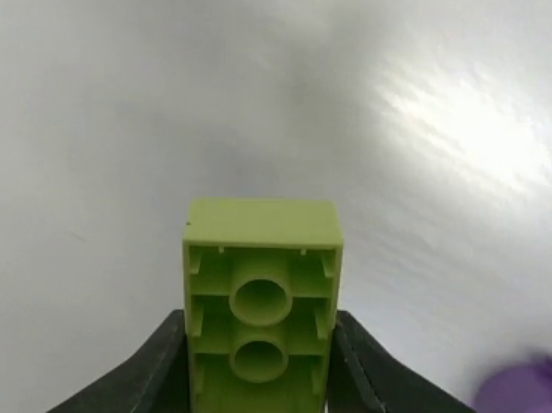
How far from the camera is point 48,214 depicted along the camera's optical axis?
0.218 m

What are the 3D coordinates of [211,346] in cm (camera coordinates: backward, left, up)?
(-12.2, 1.4, -2.9)

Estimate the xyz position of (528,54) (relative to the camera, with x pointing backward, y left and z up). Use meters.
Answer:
(-0.192, -0.081, 0.048)

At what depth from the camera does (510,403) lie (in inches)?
7.76

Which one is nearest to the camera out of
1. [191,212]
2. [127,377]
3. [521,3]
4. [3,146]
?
[127,377]

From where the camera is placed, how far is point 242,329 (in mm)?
121

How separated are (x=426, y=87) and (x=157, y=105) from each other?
91 mm

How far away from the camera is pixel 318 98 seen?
20.0 centimetres

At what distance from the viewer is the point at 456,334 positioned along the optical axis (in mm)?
215

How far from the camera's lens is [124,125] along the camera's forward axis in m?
0.208

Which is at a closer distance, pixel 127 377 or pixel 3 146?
pixel 127 377

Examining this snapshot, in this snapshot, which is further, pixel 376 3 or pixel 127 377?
pixel 376 3

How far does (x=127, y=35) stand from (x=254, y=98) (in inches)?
1.88

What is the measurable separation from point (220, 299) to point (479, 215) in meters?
0.117

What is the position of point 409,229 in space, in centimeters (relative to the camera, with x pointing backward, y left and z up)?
(-20.8, -4.7, -0.8)

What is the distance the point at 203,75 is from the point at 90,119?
0.043 metres

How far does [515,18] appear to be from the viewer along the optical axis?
19.0 centimetres

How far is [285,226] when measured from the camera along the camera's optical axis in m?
0.118

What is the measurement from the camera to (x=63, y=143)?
21.1 centimetres

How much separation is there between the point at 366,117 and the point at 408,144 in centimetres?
1.7

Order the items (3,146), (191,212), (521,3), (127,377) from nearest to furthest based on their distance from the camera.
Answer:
1. (127,377)
2. (191,212)
3. (521,3)
4. (3,146)

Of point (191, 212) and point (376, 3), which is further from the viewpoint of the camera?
point (376, 3)

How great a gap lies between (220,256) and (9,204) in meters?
0.135
